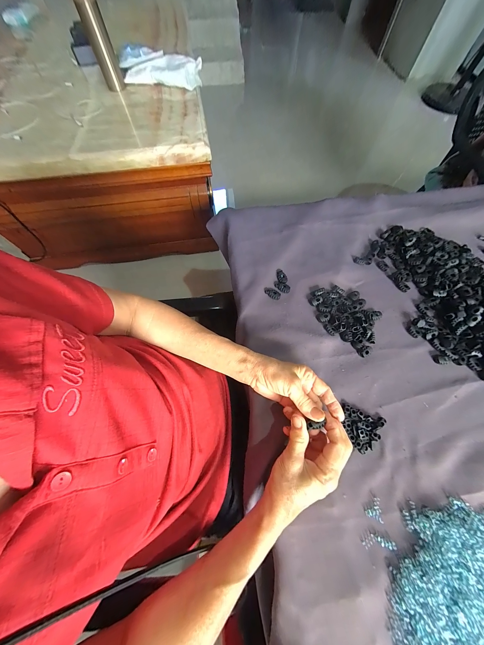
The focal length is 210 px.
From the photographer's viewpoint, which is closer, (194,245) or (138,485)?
(138,485)

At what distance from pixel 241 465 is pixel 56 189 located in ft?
3.310

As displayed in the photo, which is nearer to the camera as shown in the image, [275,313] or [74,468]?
[74,468]

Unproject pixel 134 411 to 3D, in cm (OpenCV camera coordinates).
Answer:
(-11.3, 9.3, 22.1)

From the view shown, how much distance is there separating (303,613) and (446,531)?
0.195m

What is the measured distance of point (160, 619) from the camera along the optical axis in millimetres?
215

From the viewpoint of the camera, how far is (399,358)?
1.172 ft

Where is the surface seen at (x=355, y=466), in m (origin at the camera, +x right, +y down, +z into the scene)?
(0.156, 0.199, 0.292)

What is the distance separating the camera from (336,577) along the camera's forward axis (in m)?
0.243

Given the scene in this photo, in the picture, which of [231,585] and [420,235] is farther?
[420,235]

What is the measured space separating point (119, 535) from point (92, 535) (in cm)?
3.4

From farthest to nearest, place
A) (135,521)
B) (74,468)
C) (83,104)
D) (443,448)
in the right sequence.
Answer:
(83,104)
(443,448)
(135,521)
(74,468)

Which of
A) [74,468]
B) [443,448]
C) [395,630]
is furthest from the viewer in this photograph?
[443,448]

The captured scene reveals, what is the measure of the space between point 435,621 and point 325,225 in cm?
59.0

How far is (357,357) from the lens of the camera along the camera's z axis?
35.7cm

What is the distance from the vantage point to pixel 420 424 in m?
0.317

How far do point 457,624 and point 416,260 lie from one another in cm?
50.6

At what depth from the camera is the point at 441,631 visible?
0.226m

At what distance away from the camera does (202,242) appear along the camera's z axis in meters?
1.065

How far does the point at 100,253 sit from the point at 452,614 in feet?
4.466

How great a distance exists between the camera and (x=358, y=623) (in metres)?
0.229

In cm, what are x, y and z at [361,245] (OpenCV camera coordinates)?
(26.0, -16.7, 46.0)

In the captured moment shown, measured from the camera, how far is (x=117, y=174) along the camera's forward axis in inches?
28.02
